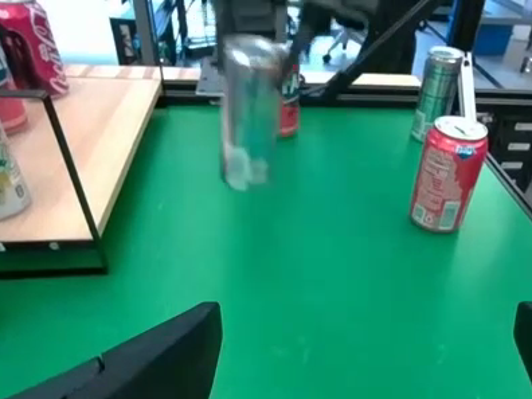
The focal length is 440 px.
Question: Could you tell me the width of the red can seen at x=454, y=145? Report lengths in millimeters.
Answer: Around 64 mm

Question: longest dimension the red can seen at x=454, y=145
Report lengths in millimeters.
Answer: Around 125 mm

